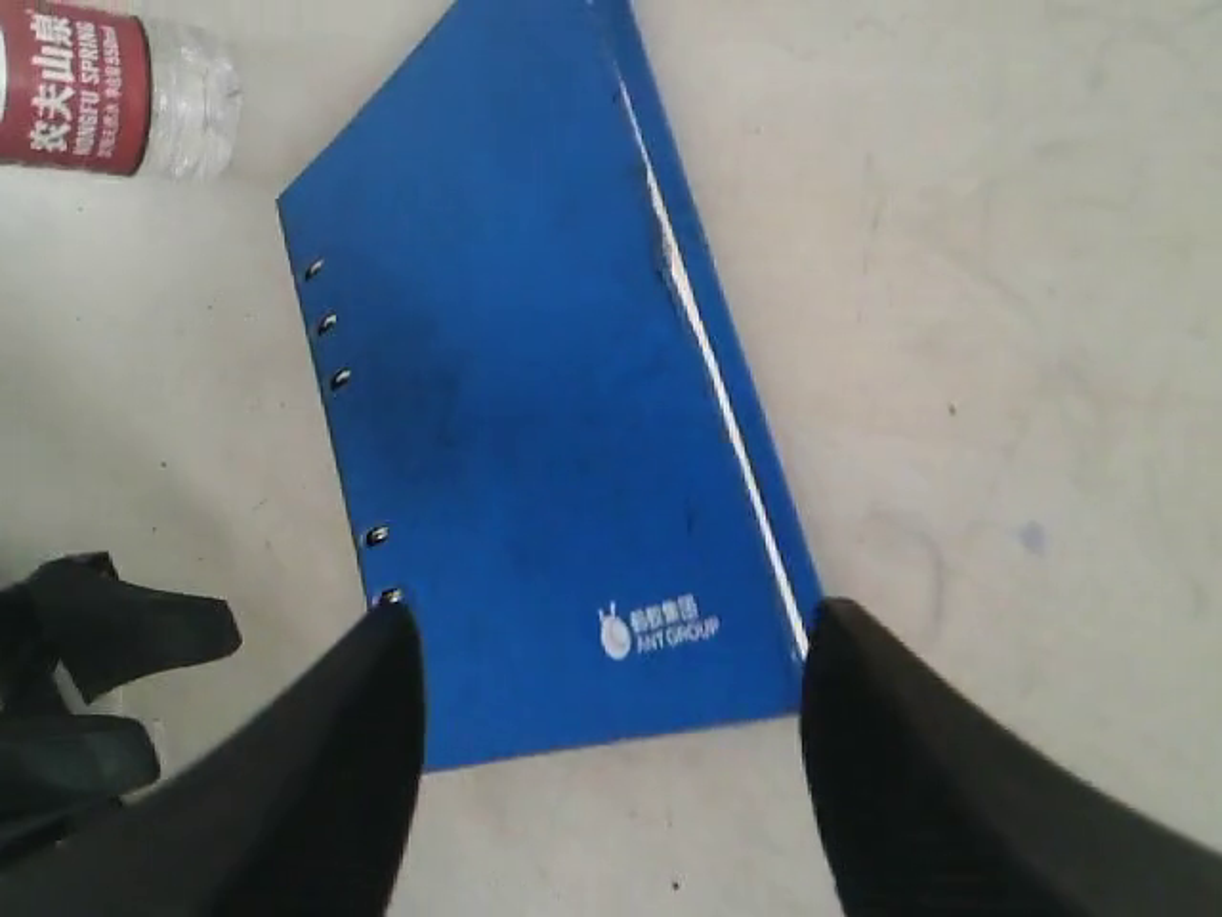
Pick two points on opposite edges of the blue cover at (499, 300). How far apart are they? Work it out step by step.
Physical span ≈ 18.8 cm
Opposite edges: (417, 51), (642, 736)
Apparent span = sqrt((642 - 417)^2 + (736 - 51)^2) = 721 px
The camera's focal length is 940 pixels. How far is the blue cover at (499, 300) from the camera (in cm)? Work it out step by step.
Distance from the camera = focal length * physical span / apparent span = 940 * 18.8 / 721 = 24.5 cm
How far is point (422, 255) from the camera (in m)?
0.264
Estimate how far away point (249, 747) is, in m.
0.082
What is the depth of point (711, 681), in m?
0.188
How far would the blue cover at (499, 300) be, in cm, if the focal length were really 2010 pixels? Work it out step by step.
Distance from the camera = focal length * physical span / apparent span = 2010 * 18.8 / 721 = 52.4 cm
